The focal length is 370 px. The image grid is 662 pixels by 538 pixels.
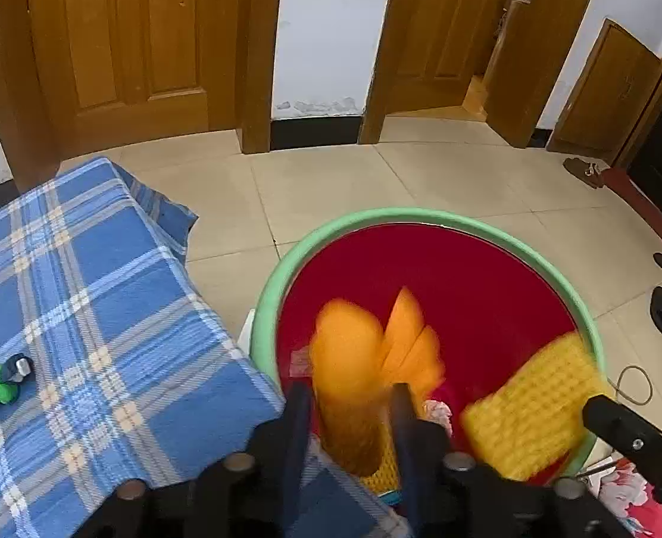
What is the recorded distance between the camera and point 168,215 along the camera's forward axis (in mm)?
387

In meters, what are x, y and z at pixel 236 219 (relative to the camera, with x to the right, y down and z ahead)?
(-0.279, -0.147, 1.048)

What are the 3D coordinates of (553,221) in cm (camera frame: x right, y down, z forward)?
(88.4, -20.6, 126.7)

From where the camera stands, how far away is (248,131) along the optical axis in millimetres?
1204

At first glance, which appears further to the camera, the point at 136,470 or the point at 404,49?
the point at 404,49

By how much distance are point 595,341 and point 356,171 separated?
1.135 metres

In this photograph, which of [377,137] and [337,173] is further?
[377,137]

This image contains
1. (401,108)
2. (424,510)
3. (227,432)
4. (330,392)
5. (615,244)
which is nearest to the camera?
(424,510)

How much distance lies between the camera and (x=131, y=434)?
0.449 feet

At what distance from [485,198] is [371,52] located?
26.80 inches

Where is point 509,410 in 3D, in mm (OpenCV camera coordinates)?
(95, 74, 167)

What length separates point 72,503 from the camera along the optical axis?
108 mm

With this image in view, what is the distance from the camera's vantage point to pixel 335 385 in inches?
4.24

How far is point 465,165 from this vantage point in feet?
4.682

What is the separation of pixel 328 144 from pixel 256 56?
1.542 ft

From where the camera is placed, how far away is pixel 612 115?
5.235ft

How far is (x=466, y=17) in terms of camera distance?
4.627 feet

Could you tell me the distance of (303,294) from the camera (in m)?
0.252

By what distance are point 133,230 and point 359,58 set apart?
3.783 feet

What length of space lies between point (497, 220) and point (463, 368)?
38.76 inches

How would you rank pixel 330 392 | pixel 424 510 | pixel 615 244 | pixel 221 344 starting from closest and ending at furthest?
1. pixel 424 510
2. pixel 330 392
3. pixel 221 344
4. pixel 615 244

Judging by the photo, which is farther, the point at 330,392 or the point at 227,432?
the point at 227,432

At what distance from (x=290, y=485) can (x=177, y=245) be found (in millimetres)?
370
